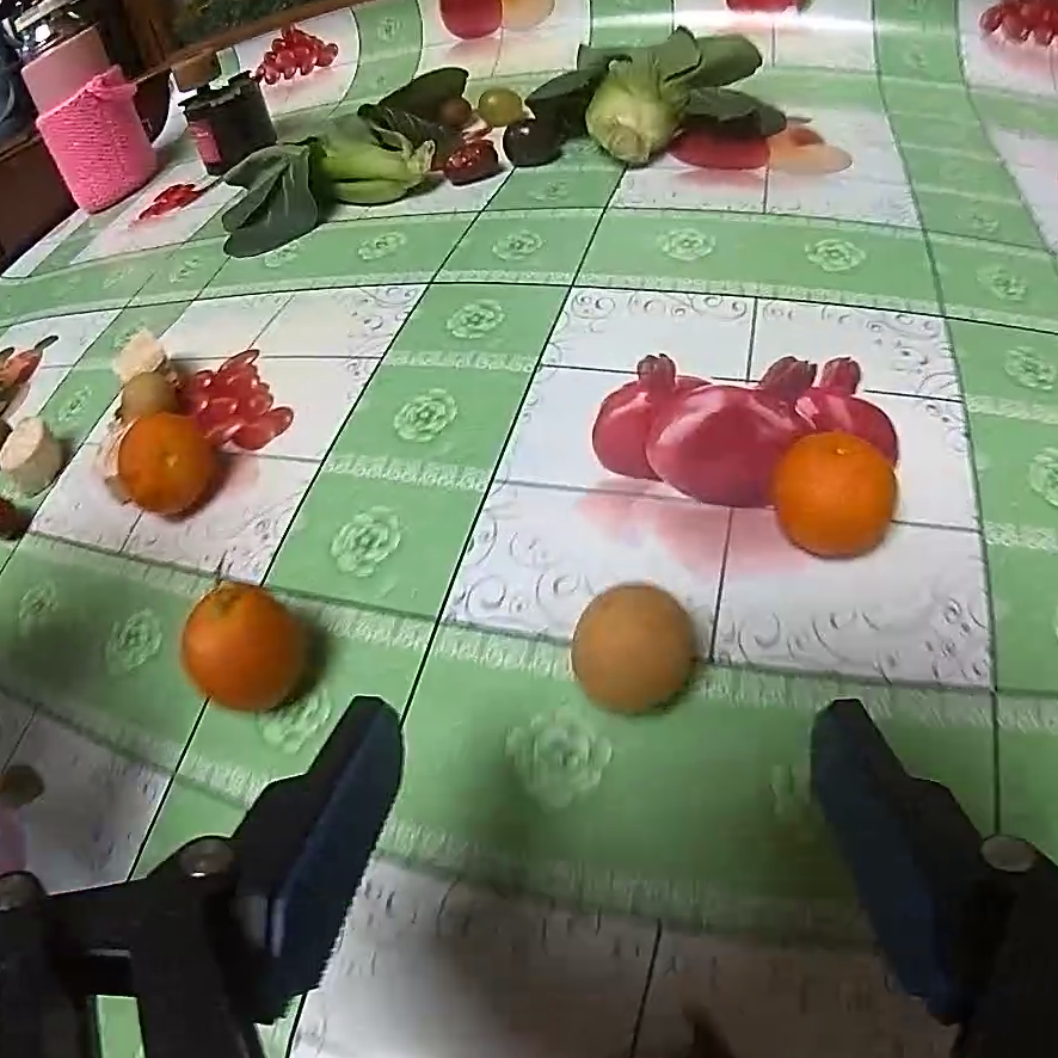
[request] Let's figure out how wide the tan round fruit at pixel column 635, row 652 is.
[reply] 2.5 cm
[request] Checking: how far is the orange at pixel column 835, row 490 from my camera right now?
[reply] 16.5 cm
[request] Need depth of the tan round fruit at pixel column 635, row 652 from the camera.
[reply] 14.6 cm
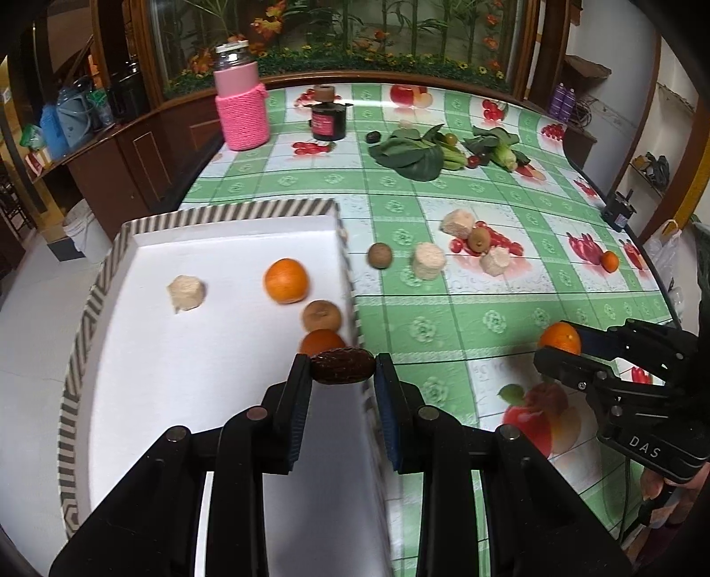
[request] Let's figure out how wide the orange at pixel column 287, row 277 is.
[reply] 3.2 cm
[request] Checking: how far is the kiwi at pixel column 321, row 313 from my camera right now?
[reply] 17.9 cm
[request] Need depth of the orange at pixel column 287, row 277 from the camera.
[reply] 19.1 cm
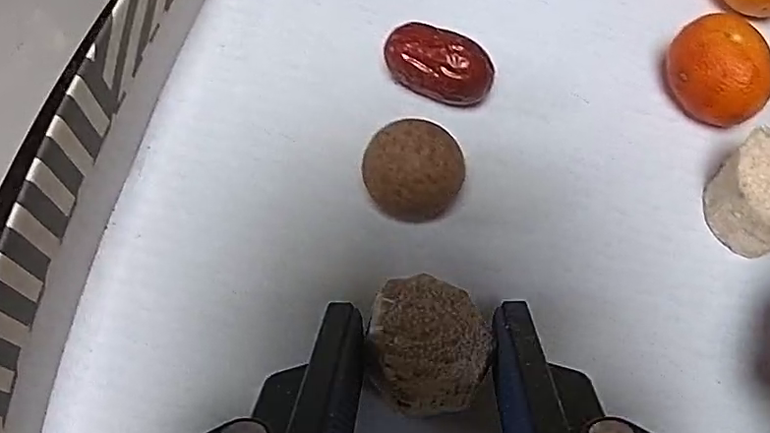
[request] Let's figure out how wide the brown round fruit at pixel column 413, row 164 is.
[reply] 2.3 cm
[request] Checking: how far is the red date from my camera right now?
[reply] 14.9 cm
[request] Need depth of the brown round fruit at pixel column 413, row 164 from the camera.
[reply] 13.1 cm
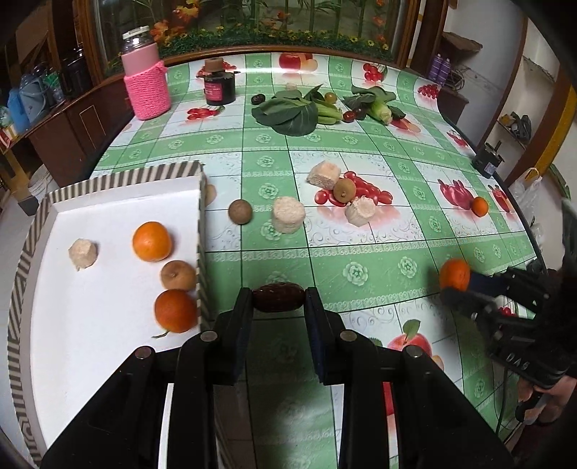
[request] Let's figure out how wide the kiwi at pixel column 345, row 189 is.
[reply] 2.3 cm
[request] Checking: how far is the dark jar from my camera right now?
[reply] 31.7 cm
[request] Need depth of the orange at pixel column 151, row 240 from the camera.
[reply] 15.3 cm
